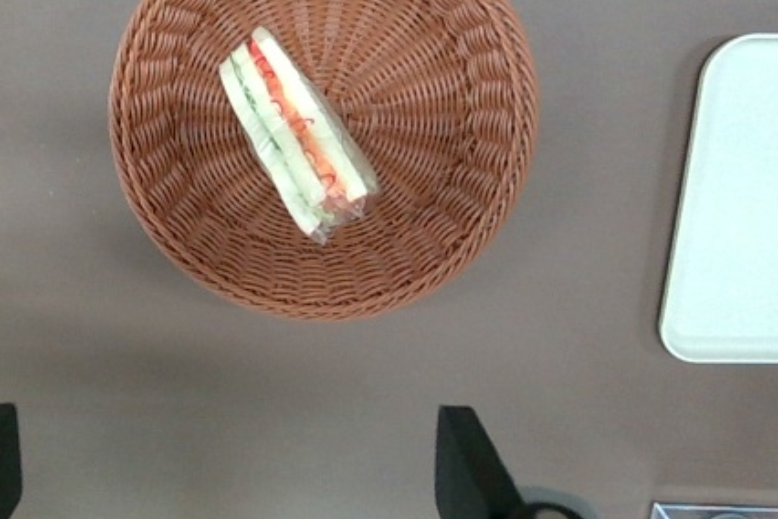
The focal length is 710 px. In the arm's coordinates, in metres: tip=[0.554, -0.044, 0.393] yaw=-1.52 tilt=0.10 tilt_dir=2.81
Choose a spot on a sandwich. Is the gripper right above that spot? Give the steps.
Sandwich: at (298, 137)
Spot straight below the gripper: (280, 152)
Offset right in the image ≈ 0.011 m
Offset up in the image ≈ 0.009 m
Image right, in the arm's axes = (cos(yaw), sin(yaw)) = (cos(-1.52), sin(-1.52)) = (0.051, -0.999)
Image up, in the arm's axes = (-sin(yaw), cos(yaw)) = (0.999, 0.051)
Move = offset right × image right + offset up × image up = 0.011 × (0.051, -0.999) + 0.009 × (0.999, 0.051) = (0.010, -0.011) m
Target = tip + move = (0.554, -0.044) + (0.010, -0.011) = (0.564, -0.055) m
Length of the move = √(0.010² + (-0.011)²) = 0.015 m
Lined up (within 0.02 m)? 0.015 < 0.02, so yes
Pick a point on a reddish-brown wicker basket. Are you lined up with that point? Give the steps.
Reddish-brown wicker basket: at (446, 15)
Spot straight below the gripper: (280, 152)
Offset right in the image ≈ 0.115 m
Offset up in the image ≈ 0.082 m
Image right, in the arm's axes = (cos(yaw), sin(yaw)) = (cos(-1.52), sin(-1.52)) = (0.051, -0.999)
Image up, in the arm's axes = (-sin(yaw), cos(yaw)) = (0.999, 0.051)
Move = offset right × image right + offset up × image up = 0.115 × (0.051, -0.999) + 0.082 × (0.999, 0.051) = (0.088, -0.111) m
Target = tip + move = (0.554, -0.044) + (0.088, -0.111) = (0.642, -0.155) m
Length of the move = √(0.088² + (-0.111)²) = 0.142 m
Lined up (within 0.02 m)? 0.142 ≥ 0.02, so no
